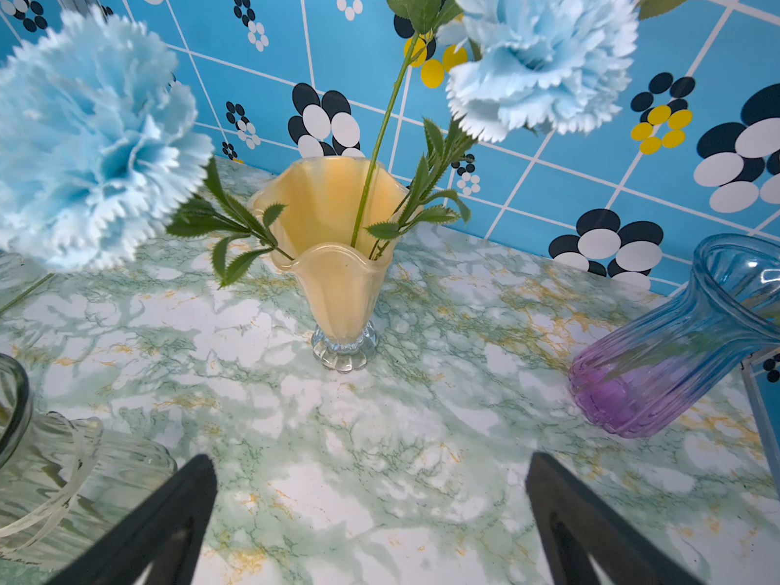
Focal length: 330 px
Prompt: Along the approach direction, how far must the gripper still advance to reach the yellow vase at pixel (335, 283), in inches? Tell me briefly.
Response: 7.5 inches or so.

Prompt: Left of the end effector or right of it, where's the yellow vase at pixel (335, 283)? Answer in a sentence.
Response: For the yellow vase at pixel (335, 283), it's left.

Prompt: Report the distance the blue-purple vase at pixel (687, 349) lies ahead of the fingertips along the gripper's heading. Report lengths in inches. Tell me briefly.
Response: Roughly 7.3 inches ahead of the tips.

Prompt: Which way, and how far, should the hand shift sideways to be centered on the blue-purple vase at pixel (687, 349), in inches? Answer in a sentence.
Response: It comes to 11.7 inches right.

